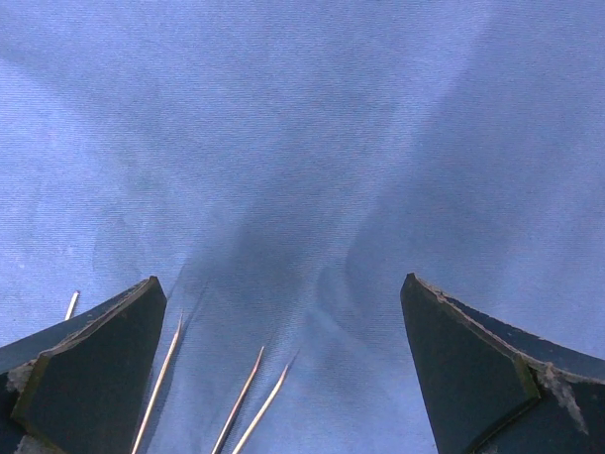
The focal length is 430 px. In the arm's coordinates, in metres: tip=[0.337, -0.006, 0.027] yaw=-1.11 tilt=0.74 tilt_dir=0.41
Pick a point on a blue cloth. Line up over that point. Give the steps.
Blue cloth: at (277, 153)
Where the gripper would land: (280, 277)
Offset right in the picture: about -0.001 m
Offset up in the picture: about 0.047 m
Picture right, in the arm's axes = (cos(yaw), sin(yaw)) = (cos(-1.11), sin(-1.11)) = (0.445, -0.896)
Picture up, in the arm's axes = (-sin(yaw), cos(yaw)) = (0.896, 0.445)
Move = offset right * picture right + offset up * picture up = -0.001 * (0.445, -0.896) + 0.047 * (0.896, 0.445) = (0.042, 0.022) m
Target = tip + move = (0.337, -0.006) + (0.042, 0.022) = (0.379, 0.016) m
Length of the move = sqrt(0.042^2 + 0.022^2) = 0.047 m
Lined up before moving (within 0.02 m)? 0.047 >= 0.02, so no
